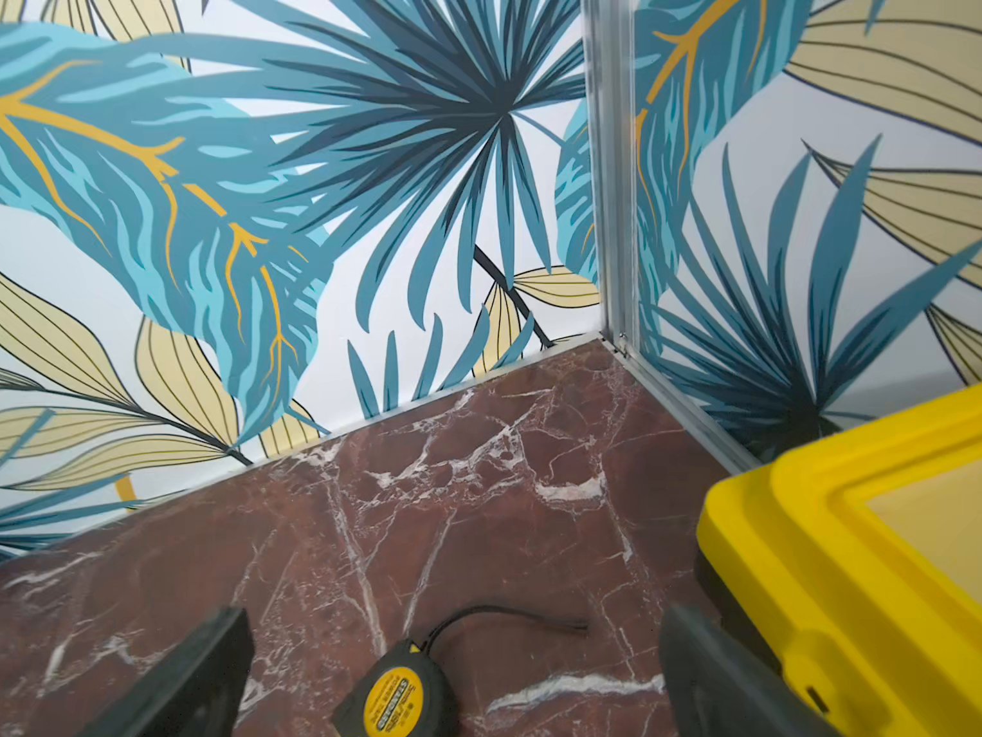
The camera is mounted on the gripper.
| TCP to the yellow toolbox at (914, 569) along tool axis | 0.037 m |
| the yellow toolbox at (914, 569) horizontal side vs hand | Right |
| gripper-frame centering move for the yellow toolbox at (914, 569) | 0.147 m right; 0.024 m down |
